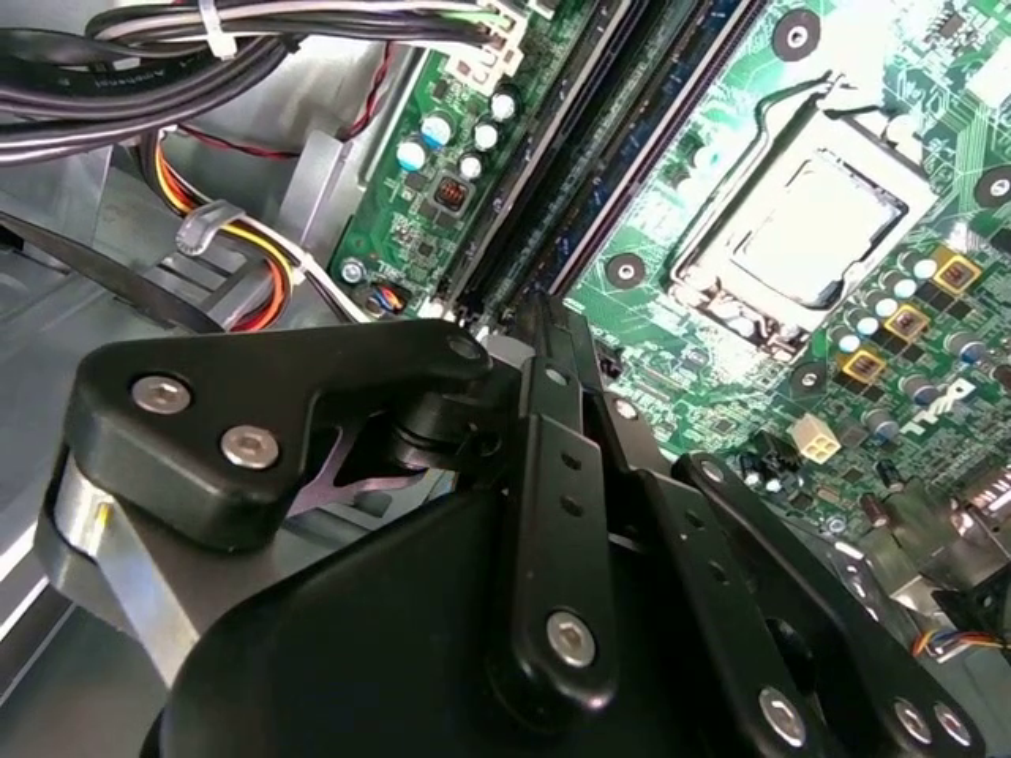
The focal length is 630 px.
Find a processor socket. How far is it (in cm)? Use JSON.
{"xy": [819, 198], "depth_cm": 17.4}
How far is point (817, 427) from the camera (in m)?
0.21
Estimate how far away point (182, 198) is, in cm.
16.4
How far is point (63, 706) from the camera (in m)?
0.16
